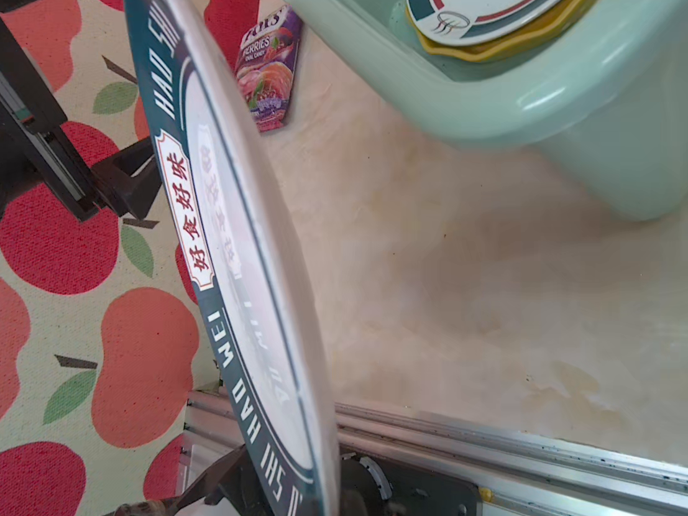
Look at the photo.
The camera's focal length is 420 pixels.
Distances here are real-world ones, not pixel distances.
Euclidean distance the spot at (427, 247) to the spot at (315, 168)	7.0 inches.
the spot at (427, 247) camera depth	13.7 inches.
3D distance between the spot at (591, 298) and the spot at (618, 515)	4.6 inches.
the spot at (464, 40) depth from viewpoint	12.6 inches.
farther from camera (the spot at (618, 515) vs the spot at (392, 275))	The spot at (392, 275).
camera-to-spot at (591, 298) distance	10.5 inches.
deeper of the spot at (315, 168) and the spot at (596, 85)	The spot at (315, 168).
